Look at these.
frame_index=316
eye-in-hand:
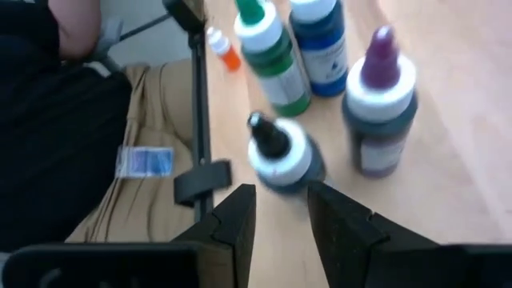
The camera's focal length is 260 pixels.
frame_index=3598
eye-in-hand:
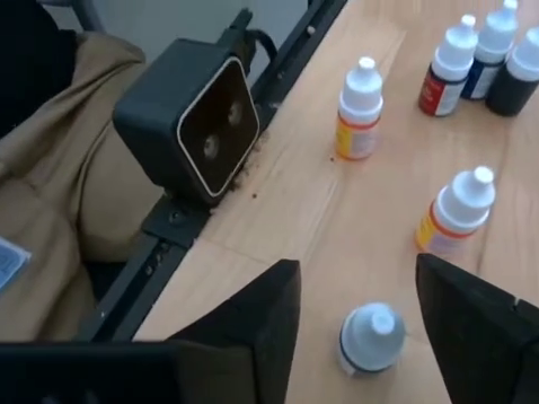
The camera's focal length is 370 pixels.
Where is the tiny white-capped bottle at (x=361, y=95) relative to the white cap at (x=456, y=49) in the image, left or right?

left

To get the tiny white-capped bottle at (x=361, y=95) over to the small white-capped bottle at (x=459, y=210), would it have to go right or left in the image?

right

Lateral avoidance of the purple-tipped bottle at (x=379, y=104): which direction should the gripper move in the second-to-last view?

left

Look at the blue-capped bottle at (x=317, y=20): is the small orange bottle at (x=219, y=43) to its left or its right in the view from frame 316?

left

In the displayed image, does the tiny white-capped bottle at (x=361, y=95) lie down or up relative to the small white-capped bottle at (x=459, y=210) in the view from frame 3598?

up

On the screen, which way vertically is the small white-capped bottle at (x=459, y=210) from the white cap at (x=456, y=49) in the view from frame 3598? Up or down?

down

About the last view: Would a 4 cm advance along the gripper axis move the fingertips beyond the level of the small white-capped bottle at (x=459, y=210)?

yes

